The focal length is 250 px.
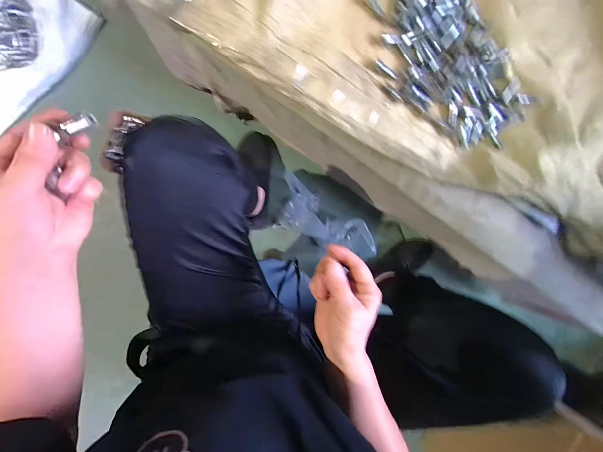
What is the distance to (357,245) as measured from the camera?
2.070 ft

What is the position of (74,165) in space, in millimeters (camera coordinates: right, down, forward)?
(-191, -51, 213)

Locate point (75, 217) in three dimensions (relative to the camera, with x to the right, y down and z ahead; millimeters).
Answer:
(-198, -7, 222)

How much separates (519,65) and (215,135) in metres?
0.453

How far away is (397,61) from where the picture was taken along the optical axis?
0.381 meters

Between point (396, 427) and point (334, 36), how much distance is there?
524mm

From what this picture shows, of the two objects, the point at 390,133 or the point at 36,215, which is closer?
the point at 36,215

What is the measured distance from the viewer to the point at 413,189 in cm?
42.3

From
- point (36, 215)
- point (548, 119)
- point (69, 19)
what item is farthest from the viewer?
point (69, 19)

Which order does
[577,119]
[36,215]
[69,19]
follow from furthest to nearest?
[69,19] > [577,119] > [36,215]

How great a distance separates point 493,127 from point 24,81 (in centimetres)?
102.2

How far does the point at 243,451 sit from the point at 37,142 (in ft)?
0.877

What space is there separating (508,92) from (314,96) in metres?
0.295

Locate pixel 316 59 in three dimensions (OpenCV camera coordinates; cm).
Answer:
(2.2, -23.8, 36.0)

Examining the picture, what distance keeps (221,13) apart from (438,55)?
321mm

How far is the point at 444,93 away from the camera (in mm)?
388

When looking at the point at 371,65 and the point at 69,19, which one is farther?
the point at 69,19

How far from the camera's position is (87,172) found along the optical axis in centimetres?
22.2

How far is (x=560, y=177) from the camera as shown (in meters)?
0.401

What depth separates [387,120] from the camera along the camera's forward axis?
1.252 ft

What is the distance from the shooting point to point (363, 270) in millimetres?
279

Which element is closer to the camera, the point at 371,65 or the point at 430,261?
the point at 371,65

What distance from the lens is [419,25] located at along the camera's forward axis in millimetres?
376
